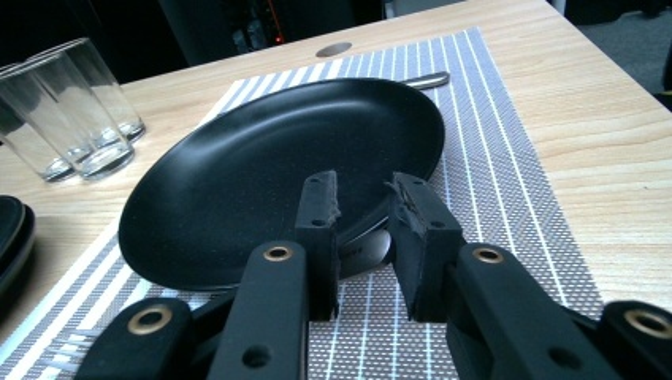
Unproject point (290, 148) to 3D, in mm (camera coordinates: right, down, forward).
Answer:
(-34, -32, 265)

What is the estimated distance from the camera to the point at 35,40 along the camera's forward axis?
3.938 feet

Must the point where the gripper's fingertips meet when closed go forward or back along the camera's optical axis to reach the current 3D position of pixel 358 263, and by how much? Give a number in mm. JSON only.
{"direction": "forward", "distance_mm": 44}

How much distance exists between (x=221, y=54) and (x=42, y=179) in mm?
1314

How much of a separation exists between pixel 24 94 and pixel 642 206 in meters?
0.426

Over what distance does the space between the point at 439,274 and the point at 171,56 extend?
161.1cm

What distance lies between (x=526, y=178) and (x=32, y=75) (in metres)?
0.375

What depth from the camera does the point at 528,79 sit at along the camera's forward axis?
264mm

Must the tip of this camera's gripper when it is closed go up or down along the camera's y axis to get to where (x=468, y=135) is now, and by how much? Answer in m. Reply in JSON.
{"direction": "up", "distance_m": 0.043}

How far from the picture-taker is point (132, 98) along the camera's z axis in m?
0.553

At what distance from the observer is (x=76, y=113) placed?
1.011 feet

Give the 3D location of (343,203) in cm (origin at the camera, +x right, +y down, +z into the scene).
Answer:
(0.5, 0.8, 19.8)

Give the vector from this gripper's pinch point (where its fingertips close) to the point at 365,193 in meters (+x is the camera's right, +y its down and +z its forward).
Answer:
(0.008, -0.004, 0.084)

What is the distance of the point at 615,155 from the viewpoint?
180 millimetres

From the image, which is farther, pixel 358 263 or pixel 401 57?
pixel 401 57

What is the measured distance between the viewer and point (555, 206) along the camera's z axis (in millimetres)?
166

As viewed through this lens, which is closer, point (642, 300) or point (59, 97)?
point (642, 300)

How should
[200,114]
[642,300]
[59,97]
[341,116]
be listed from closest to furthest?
1. [642,300]
2. [341,116]
3. [59,97]
4. [200,114]

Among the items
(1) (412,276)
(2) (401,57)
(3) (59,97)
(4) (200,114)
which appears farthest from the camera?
(4) (200,114)

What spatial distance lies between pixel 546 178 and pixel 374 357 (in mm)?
129

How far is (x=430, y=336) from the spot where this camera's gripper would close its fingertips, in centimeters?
6.2

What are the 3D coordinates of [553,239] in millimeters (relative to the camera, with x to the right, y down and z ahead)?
(98, 22, 153)

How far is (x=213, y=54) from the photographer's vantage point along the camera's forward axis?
5.058 feet

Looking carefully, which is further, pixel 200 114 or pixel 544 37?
pixel 200 114

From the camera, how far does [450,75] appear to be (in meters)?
0.304

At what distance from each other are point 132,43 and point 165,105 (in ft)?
3.868

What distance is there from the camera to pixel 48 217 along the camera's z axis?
1.010 feet
